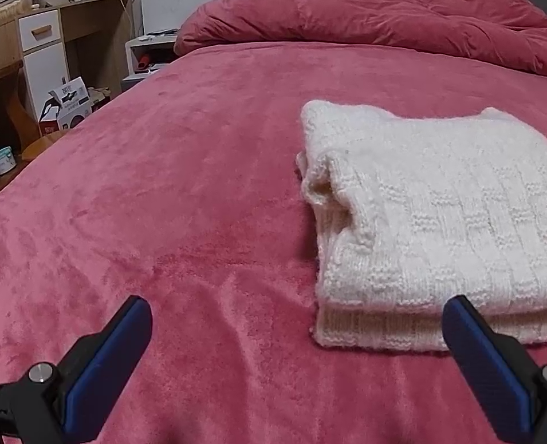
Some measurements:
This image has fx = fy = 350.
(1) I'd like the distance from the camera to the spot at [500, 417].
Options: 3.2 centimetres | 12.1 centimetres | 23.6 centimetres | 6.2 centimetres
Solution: 6.2 centimetres
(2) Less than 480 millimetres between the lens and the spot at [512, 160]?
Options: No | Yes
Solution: Yes
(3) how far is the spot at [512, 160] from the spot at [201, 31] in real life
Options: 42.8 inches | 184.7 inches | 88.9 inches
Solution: 42.8 inches
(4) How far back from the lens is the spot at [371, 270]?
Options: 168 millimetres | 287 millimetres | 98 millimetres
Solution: 168 millimetres
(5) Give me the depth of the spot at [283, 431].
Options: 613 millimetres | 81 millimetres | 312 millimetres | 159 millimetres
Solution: 159 millimetres
